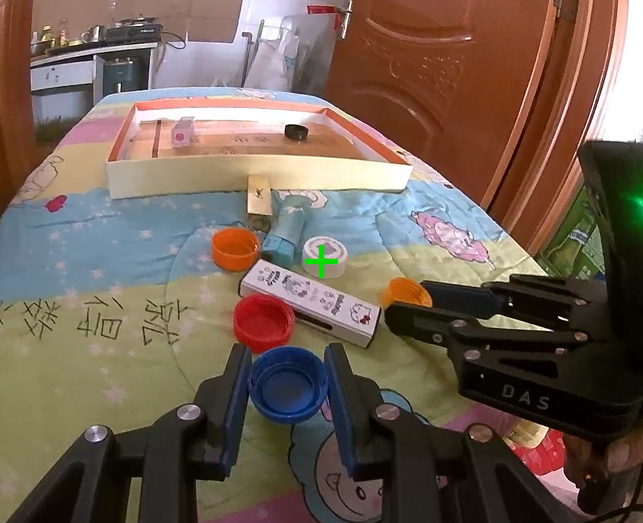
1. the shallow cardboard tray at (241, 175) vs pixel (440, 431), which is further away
the shallow cardboard tray at (241, 175)
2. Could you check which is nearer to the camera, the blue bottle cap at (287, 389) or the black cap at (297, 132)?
the blue bottle cap
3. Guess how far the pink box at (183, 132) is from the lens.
28.6 centimetres
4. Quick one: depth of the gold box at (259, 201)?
22.3 centimetres
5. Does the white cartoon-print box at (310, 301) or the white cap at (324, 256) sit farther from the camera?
the white cap
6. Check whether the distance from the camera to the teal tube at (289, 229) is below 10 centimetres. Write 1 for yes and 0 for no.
0
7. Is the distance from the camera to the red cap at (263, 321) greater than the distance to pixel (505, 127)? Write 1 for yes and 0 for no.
0
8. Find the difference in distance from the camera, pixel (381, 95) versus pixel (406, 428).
81.5 centimetres
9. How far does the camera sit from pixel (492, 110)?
56.9 centimetres
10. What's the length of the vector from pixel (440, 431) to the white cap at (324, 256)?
13.8 centimetres
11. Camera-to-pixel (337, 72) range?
105.7 centimetres
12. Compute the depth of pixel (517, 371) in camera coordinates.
9.3 centimetres
